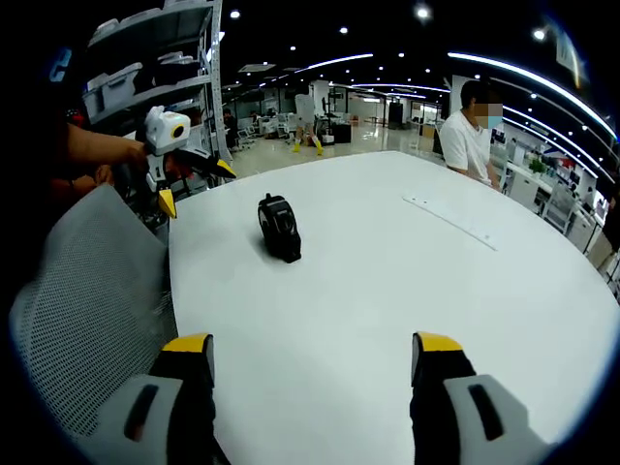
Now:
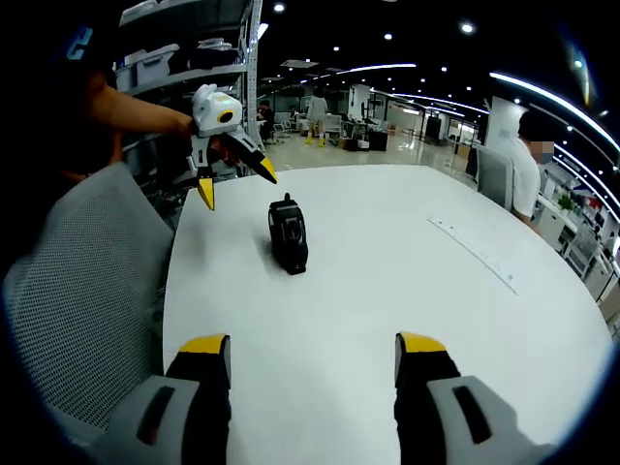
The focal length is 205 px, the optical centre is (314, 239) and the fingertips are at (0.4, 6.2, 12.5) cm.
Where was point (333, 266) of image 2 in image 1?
[325, 250]
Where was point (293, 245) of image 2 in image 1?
[286, 235]
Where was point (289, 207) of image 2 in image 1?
[277, 202]
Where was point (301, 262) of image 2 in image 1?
[296, 250]
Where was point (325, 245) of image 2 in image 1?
[314, 233]
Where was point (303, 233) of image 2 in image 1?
[294, 224]
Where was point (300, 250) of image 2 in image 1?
[294, 238]
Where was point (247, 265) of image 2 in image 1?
[243, 260]
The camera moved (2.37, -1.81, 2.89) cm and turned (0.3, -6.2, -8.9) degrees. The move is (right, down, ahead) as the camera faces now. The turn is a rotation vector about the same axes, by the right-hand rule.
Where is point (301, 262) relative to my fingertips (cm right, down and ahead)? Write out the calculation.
In image 1: (296, 250)
Lens distortion: small
Without the rotation = (296, 250) rotated by (-0.3, 6.2, 8.9) degrees = (317, 250)
Parallax in x = 317 − 301 = 16 px
Pixels from centre = 317 − 314 = 3 px
Depth = (focal length × move right − pixels from centre × move ahead) / parallax = (205 × 2.37 − 3 × 2.89) / 16 = (485.85 − 8.67) / 16 = 477.18 / 16 = 29.8 cm
Right of the camera ≈ -1.9 cm
Down from the camera ≈ 3.5 cm
From the fingertips = (right, down, depth) − fingertips = (-1.9, 3.5, 29.8) − (0.4, 6.2, 12.5) = (-2.3, -2.7, 17.3) cm
Between the fingers? no
